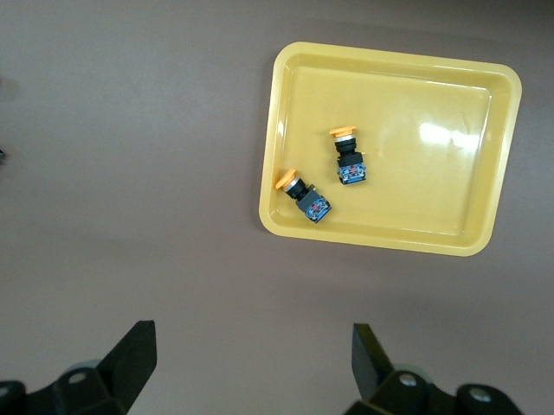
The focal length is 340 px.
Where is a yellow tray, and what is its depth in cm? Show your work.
Location: (434, 118)
Opposite edges: (267, 136), (506, 162)
Size in pixels = √((506 − 267)² + (162 − 136)²) = 240 px
Actual size ≈ 33.3 cm
Depth = focal length × actual size / size in pixels = 340 × 33.3 / 240 = 47.2 cm
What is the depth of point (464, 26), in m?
0.456
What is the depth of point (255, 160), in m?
0.493
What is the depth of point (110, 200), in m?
0.510
